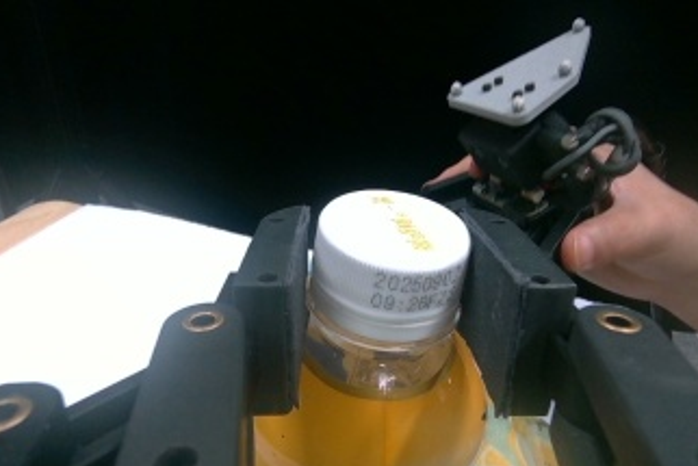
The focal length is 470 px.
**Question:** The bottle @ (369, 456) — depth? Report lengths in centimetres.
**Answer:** It's roughly 9.7 cm from the lens.

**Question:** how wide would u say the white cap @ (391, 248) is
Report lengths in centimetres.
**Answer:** Close to 3.0 cm.

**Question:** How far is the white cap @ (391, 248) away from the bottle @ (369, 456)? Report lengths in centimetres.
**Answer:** Around 4.3 cm, point to point.

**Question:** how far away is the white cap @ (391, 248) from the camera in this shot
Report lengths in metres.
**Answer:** About 0.091 m.

